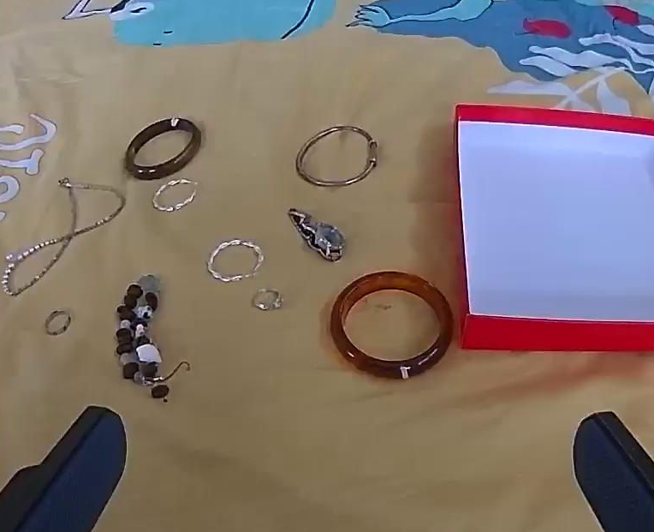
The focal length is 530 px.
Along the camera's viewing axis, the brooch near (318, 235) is 38.5 centimetres out.
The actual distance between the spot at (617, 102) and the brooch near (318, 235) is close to 32.8 centimetres.
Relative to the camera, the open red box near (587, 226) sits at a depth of 36.3 centimetres.
